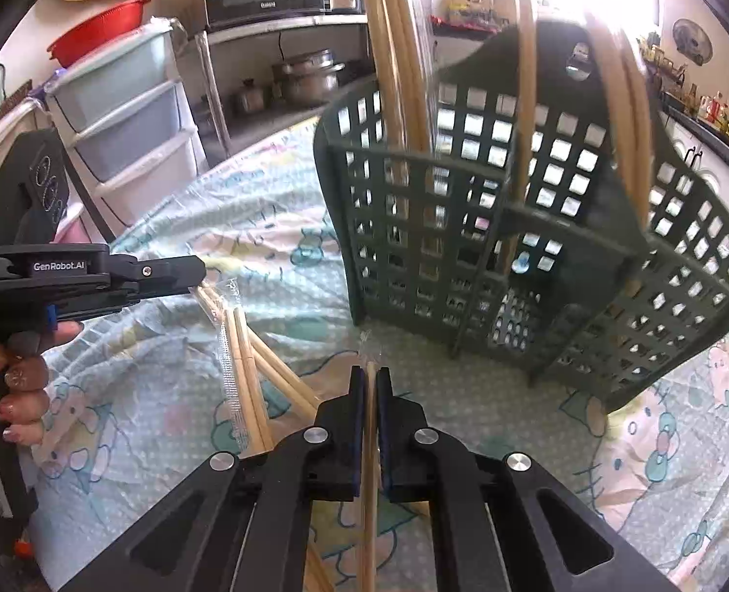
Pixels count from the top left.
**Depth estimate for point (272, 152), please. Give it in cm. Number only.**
33

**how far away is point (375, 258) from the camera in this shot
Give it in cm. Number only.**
13

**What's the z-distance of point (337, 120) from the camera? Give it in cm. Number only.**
9

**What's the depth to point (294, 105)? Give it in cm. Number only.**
91

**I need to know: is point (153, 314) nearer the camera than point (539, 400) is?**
no

